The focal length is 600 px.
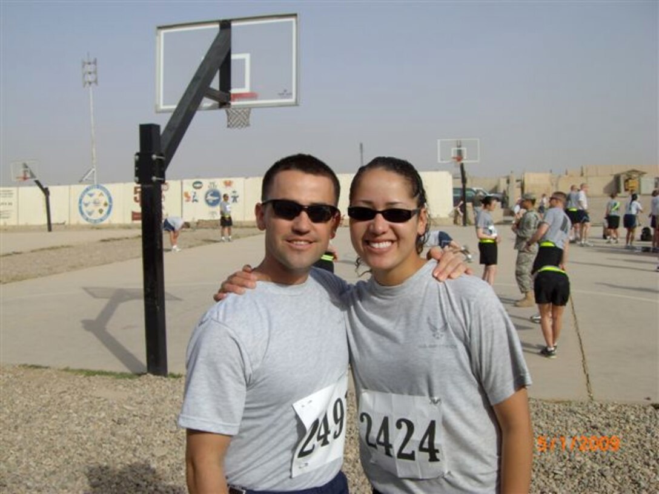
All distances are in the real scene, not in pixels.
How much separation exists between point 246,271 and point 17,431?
143 inches

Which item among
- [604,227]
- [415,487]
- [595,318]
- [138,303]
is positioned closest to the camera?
[415,487]

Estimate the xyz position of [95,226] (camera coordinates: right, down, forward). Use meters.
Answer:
(-14.01, -1.21, 36.12)

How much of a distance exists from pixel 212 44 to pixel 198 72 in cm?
46

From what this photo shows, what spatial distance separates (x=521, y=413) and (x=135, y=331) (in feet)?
23.7

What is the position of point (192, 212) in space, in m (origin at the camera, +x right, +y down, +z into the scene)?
(-8.11, -2.06, 35.69)

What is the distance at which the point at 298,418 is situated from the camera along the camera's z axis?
1.91m

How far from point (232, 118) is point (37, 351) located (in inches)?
169

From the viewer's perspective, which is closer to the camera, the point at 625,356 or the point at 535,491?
the point at 535,491

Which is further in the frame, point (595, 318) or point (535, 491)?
point (595, 318)

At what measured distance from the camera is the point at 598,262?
14.5 metres

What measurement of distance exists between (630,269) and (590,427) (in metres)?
9.85

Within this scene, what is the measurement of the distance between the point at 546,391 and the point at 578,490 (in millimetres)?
1841

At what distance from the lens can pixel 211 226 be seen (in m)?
32.5

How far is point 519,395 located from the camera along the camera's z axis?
6.19 ft

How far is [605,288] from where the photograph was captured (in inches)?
422

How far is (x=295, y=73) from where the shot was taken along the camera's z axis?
9.03 metres

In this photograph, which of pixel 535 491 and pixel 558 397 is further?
pixel 558 397

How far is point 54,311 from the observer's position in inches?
380

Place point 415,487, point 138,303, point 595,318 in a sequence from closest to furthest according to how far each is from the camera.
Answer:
point 415,487 → point 595,318 → point 138,303

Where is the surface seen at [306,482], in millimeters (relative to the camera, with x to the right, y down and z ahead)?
(-74, 767, 1967)

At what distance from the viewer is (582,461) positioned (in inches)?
157

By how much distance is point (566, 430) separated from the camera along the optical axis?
175 inches
